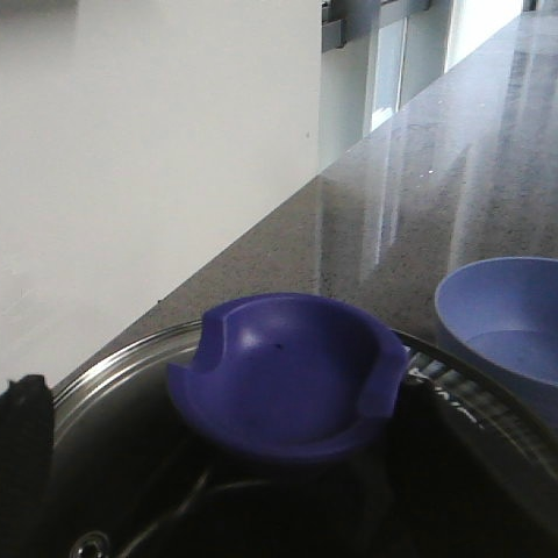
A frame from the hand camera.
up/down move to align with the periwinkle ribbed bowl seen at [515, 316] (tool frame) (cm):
down 12.2
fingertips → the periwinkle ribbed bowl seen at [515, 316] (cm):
38.4
